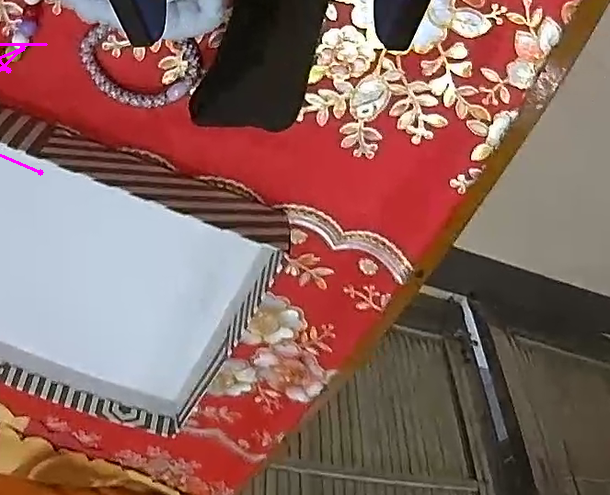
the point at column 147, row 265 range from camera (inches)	14.3
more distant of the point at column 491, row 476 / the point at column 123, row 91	point at column 491, row 476
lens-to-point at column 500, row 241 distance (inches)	56.6
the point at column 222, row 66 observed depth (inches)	9.6
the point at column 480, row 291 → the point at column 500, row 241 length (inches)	7.1
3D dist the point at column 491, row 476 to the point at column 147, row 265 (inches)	42.3
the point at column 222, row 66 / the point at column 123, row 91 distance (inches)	2.6
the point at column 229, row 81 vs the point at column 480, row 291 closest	point at column 229, row 81
